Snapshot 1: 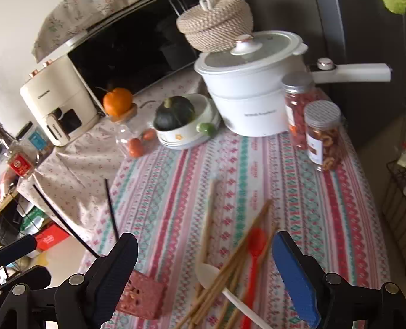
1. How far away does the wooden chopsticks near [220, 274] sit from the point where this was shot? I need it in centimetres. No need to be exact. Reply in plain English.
From where the picture was taken, the wooden chopsticks near [220, 274] are about 29 centimetres away.
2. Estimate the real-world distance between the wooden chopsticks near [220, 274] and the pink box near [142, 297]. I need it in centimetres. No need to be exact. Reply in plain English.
From the wooden chopsticks near [220, 274] to the pink box near [142, 297] it is 12 centimetres.
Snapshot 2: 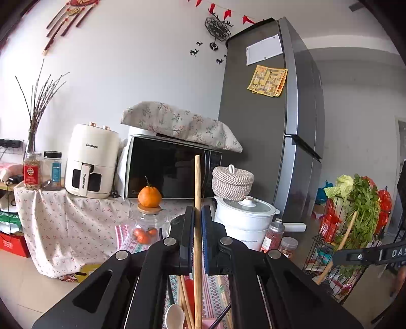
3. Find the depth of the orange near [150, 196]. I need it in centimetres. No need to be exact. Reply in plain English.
The z-distance from the camera to the orange near [150, 196] is 51 centimetres.
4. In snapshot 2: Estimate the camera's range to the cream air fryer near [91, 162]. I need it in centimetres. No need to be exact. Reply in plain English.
The cream air fryer near [91, 162] has a depth from the camera of 52 centimetres.
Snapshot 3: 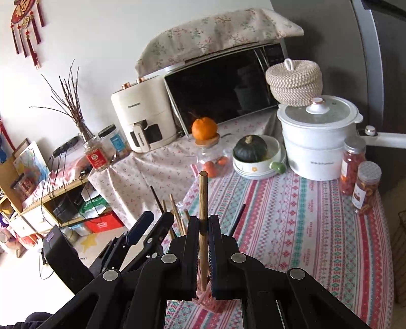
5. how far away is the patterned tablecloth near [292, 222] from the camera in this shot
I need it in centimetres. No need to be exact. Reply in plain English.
In this image, the depth of the patterned tablecloth near [292, 222] is roughly 40 centimetres.
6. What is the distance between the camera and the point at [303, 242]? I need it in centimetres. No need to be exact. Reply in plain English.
Seen from the camera, the point at [303, 242] lies at a depth of 35 centimetres.
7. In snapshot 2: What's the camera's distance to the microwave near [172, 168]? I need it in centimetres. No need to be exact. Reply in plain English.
The microwave near [172, 168] lies at roughly 68 centimetres from the camera.
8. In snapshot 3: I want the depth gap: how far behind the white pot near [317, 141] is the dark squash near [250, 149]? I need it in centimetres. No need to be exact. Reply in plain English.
The extra depth of the dark squash near [250, 149] over the white pot near [317, 141] is 16 centimetres.
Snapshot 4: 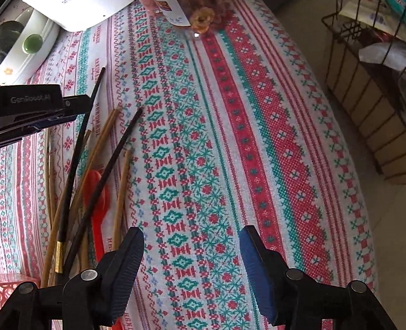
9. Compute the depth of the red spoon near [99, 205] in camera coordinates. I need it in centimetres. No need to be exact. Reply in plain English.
Seen from the camera, the red spoon near [99, 205] lies at a depth of 19 centimetres.
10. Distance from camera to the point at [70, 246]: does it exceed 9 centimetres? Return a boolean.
True
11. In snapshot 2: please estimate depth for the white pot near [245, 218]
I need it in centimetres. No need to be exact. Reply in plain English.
In camera coordinates, the white pot near [245, 218] has a depth of 48 centimetres.
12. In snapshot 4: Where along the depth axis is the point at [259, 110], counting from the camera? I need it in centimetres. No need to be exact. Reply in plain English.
Seen from the camera, the point at [259, 110] lies at a depth of 17 centimetres.
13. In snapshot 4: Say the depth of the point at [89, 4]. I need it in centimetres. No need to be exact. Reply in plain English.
The scene depth at the point at [89, 4] is 20 centimetres.
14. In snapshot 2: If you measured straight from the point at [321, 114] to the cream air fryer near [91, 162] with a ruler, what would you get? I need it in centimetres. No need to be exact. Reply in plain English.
distance from the point at [321, 114] to the cream air fryer near [91, 162] is roughly 173 centimetres
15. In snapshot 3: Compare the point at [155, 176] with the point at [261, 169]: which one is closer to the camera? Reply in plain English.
Weighing the point at [155, 176] against the point at [261, 169] for camera distance, the nearer is the point at [261, 169].
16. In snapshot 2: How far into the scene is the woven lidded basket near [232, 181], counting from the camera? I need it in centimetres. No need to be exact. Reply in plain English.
In camera coordinates, the woven lidded basket near [232, 181] has a depth of 56 centimetres.
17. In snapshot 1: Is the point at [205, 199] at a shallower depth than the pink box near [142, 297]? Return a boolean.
False
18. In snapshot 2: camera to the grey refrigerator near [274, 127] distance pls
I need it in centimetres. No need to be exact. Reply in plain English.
The grey refrigerator near [274, 127] appears at a camera distance of 77 centimetres.
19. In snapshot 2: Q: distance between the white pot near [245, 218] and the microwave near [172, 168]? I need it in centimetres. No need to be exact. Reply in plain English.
The actual distance between the white pot near [245, 218] and the microwave near [172, 168] is close to 37 centimetres.
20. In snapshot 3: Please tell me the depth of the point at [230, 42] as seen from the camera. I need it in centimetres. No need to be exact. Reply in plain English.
The z-distance from the camera to the point at [230, 42] is 53 centimetres.
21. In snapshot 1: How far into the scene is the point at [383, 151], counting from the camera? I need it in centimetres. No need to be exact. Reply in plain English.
The point at [383, 151] is at a depth of 61 centimetres.
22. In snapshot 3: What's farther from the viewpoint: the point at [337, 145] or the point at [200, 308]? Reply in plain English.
From the camera's viewpoint, the farther of the point at [337, 145] and the point at [200, 308] is the point at [337, 145].
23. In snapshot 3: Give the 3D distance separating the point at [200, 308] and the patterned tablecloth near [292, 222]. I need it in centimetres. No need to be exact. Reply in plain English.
The direct distance between the point at [200, 308] and the patterned tablecloth near [292, 222] works out to 29 centimetres.
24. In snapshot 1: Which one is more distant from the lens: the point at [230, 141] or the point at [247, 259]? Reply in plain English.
Comparing how far the point at [230, 141] and the point at [247, 259] are from the camera, the farther is the point at [230, 141].
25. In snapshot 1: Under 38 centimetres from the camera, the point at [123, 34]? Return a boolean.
False
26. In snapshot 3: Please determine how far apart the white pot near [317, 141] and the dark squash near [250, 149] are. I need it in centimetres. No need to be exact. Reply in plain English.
The dark squash near [250, 149] lies at a distance from the white pot near [317, 141] of about 21 centimetres.
